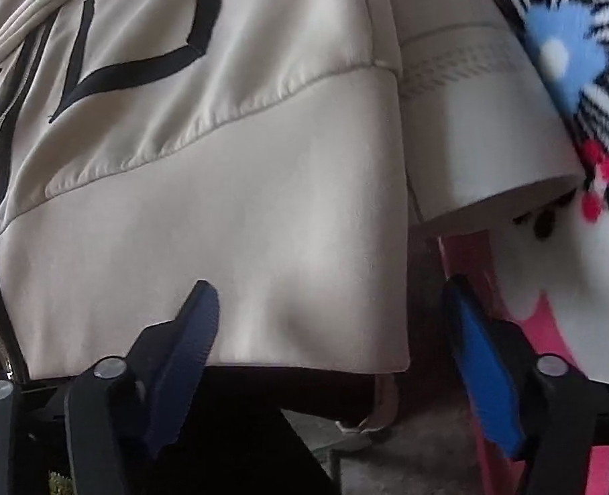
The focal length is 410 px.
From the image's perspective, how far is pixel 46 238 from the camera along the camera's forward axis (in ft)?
0.59

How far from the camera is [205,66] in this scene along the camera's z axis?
16.8 cm

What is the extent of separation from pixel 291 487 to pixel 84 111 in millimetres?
252

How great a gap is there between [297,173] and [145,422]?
0.09 m

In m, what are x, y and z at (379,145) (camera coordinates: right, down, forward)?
(0.022, -0.030, 0.118)

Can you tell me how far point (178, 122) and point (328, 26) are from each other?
75 mm

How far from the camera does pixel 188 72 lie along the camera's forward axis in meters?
0.17

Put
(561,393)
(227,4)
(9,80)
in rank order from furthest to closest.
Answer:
(9,80)
(227,4)
(561,393)

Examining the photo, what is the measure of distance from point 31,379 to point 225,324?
5.61 inches

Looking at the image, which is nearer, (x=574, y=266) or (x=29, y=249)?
(x=574, y=266)

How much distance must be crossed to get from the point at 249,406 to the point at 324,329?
0.18m

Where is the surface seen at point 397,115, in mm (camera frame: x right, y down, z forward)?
(28, -40, 119)

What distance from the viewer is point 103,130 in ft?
0.60

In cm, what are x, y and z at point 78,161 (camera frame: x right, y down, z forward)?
(-11.2, -3.8, 18.0)

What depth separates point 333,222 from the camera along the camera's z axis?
0.12 m

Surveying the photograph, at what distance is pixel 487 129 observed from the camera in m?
0.11

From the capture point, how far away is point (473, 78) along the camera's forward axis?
0.380 feet

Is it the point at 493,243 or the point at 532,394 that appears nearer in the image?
the point at 532,394

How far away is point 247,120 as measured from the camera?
142 mm

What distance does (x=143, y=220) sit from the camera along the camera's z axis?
0.530 ft

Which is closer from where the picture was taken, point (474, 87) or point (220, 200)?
point (474, 87)

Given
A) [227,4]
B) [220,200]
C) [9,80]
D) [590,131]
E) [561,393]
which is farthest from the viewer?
[9,80]

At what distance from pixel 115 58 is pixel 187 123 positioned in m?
0.08
